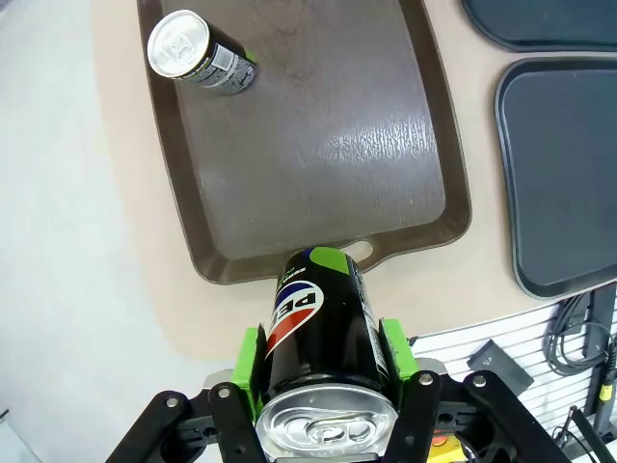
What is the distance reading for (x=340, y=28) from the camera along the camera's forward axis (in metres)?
0.295

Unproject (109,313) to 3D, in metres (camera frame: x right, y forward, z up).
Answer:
(-0.287, 0.423, -0.090)

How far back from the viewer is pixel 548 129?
301mm

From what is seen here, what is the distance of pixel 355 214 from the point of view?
0.348 meters

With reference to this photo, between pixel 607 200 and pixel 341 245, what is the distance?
33.4 centimetres

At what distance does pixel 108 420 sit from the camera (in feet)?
1.665

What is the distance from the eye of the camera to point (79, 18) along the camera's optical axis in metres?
0.304

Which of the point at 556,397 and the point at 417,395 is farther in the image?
the point at 556,397

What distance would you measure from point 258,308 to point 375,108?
0.250 m

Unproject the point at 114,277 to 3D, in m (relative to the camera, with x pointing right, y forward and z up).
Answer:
(-0.263, 0.404, -0.037)

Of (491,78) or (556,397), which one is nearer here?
(491,78)

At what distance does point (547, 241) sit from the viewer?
0.335m

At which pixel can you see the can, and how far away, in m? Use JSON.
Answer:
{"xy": [322, 338], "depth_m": 0.109}

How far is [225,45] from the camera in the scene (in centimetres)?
22.9

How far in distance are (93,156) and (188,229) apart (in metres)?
0.167

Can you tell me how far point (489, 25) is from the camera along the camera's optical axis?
0.276 metres

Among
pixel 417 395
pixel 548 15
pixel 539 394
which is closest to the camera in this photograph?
pixel 417 395
